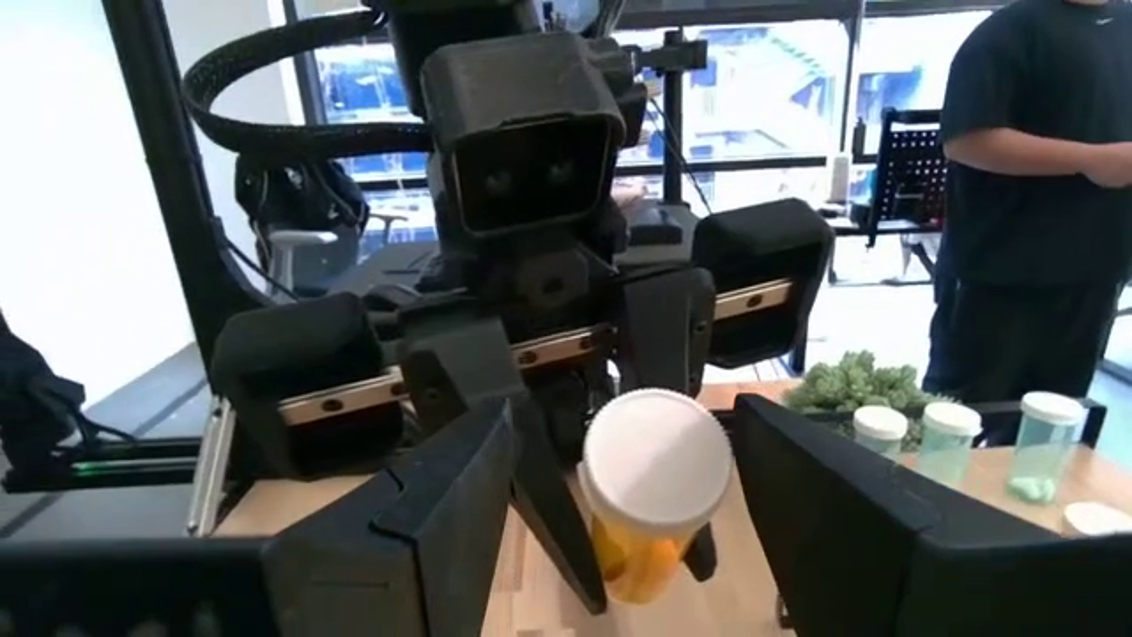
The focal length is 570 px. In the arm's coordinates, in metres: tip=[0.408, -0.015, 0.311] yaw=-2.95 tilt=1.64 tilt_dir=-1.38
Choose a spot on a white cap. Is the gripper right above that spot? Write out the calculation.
White cap: pixel (655, 476)
Going straight down, the gripper lands at: (633, 415)
Gap right in the image ≈ 0.004 m
Gap up in the image ≈ -0.008 m
Image right, in the arm's axes = (cos(yaw), sin(yaw)) = (cos(-2.95), sin(-2.95)) = (-0.982, -0.190)
Image up, in the arm's axes = (-sin(yaw), cos(yaw)) = (0.190, -0.982)
Move = gap right × image right + gap up × image up = 0.004 × (-0.982, -0.190) + (-0.008) × (0.190, -0.982) = (-0.005, 0.007) m
New position = tip + move = (0.408, -0.015) + (-0.005, 0.007) = (0.403, -0.008) m
Distance to move = √((-0.005)² + 0.007²) = 0.009 m
Lined up (within 0.02 m)? 0.009 < 0.02, so yes
